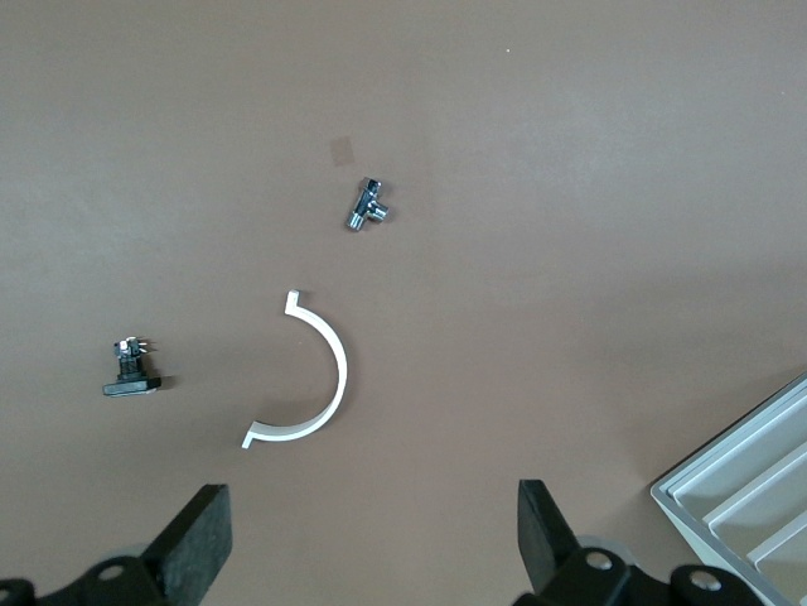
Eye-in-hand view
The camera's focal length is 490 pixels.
TCP to the metal fitting at (368, 206) along tool axis	39.3 cm.
the metal fitting at (368, 206) vertical alignment error from the gripper axis, hand camera	14.2 cm up.
the metal fitting at (368, 206) left/right from fingers	3.3 cm to the left.
